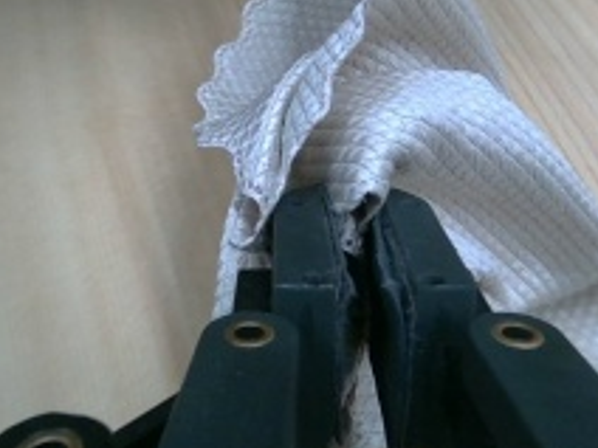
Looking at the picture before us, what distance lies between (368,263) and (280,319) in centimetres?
2.7

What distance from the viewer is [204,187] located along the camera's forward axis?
181mm

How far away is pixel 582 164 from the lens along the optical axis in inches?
7.90

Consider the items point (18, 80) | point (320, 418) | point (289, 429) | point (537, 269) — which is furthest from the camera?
point (18, 80)

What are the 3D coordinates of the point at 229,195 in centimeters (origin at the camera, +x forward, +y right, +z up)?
(18.1, -2.0, 0.8)

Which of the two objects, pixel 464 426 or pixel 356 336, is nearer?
pixel 464 426

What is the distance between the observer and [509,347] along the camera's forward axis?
68 millimetres

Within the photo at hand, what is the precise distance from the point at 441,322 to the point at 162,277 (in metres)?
0.11

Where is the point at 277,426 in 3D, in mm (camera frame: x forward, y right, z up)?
(58, -2, -19)

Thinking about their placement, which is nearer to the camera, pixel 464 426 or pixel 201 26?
pixel 464 426

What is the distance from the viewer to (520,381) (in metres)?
0.06

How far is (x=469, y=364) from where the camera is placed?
0.227 ft

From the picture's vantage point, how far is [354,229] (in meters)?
0.10

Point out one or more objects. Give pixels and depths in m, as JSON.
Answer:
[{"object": "crumpled white paper towel sheet", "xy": [385, 125], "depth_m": 0.107}]

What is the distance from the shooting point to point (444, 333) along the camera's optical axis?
77mm

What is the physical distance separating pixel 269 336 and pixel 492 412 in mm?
25

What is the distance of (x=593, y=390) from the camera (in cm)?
6.2

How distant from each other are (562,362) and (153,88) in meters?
0.16
